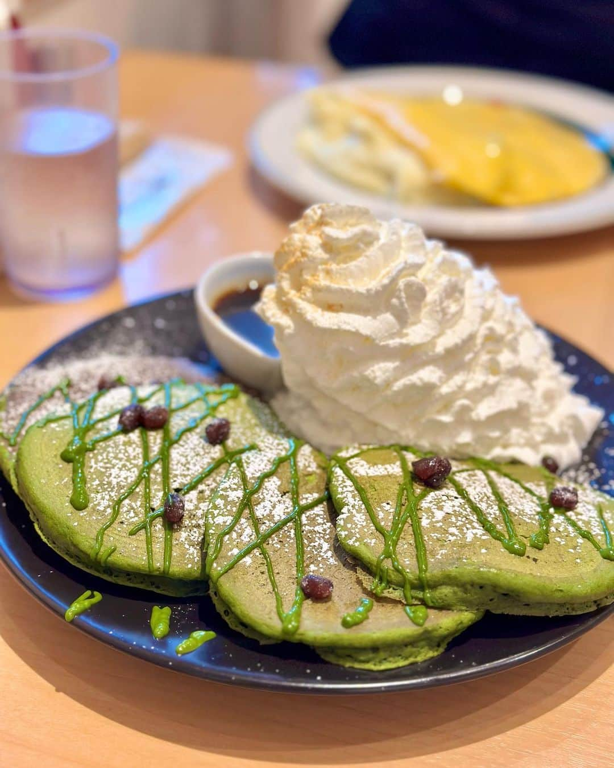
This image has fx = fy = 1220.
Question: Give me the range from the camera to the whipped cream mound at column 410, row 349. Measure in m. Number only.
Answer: 0.486

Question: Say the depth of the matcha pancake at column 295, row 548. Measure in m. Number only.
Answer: 0.430

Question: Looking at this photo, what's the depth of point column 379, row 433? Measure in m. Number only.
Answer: 0.493

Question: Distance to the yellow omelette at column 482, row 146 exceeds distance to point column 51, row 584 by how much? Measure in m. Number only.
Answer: 0.319

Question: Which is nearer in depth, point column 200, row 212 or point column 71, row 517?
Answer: point column 71, row 517

